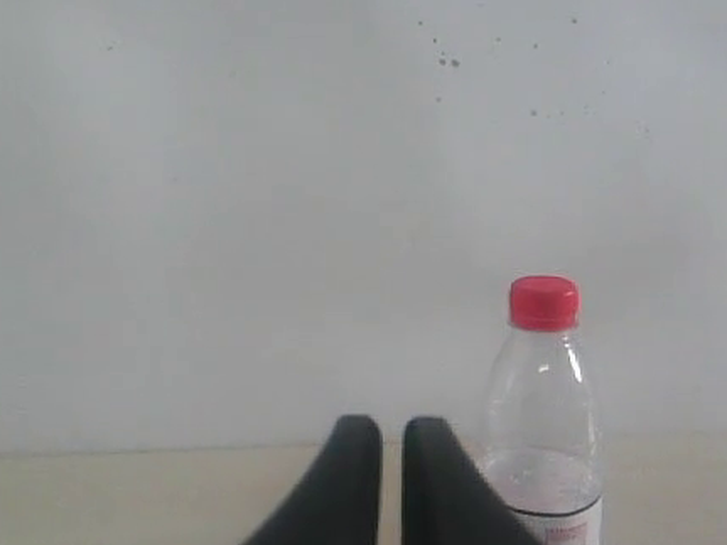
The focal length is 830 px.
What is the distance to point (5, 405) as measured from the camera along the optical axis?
0.733 m

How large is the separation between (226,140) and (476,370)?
0.287m

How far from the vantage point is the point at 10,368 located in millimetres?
722

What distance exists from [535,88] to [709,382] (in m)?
0.310

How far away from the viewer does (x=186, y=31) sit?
63.7 centimetres

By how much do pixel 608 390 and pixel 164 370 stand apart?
1.281ft

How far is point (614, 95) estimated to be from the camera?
651 millimetres

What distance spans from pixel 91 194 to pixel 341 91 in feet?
0.706

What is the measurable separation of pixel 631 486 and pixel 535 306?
1.068ft

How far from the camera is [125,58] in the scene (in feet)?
2.110

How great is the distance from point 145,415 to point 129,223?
0.569 ft

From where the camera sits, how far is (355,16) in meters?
0.633

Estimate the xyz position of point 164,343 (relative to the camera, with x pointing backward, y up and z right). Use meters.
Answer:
(-0.715, -0.060, -0.169)

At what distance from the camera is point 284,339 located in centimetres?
71.4

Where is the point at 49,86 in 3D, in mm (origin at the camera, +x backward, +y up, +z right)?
(-650, 141, -238)

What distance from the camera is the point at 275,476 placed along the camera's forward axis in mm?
697

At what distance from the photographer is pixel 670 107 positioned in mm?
654

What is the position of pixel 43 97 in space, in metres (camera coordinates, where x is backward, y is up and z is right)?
(-0.652, 0.134, -0.244)
